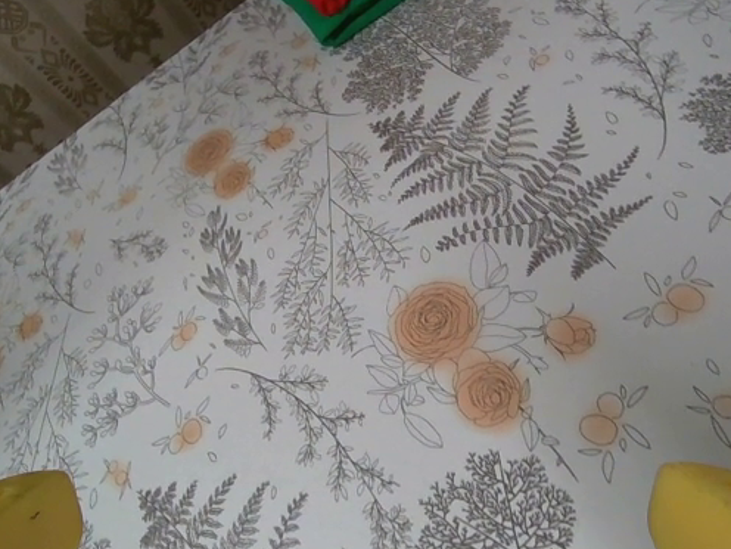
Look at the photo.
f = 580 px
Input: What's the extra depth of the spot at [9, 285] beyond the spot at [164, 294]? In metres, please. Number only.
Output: 0.068
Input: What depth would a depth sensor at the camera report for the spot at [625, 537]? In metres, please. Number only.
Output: 0.189
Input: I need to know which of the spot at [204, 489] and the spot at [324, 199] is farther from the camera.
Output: spot at [324, 199]
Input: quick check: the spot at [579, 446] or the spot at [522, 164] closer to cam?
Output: spot at [579, 446]
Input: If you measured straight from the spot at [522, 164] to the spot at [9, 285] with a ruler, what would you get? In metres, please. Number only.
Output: 0.356
